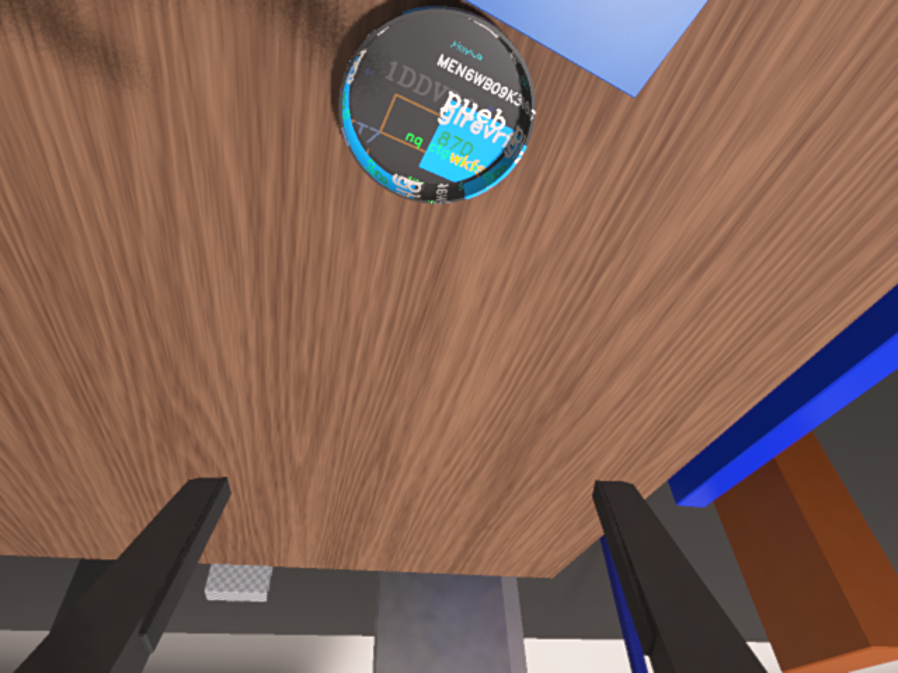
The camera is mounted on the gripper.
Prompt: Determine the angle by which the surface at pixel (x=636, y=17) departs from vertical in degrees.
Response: 90°

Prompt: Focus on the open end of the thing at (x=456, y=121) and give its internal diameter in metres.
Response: 0.074 m

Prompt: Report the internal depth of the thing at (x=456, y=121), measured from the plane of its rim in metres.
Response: 0.010 m

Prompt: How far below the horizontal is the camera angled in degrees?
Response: 42°

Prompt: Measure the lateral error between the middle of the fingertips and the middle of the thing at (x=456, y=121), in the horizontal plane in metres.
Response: 0.012 m

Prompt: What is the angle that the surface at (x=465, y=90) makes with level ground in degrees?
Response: 0°

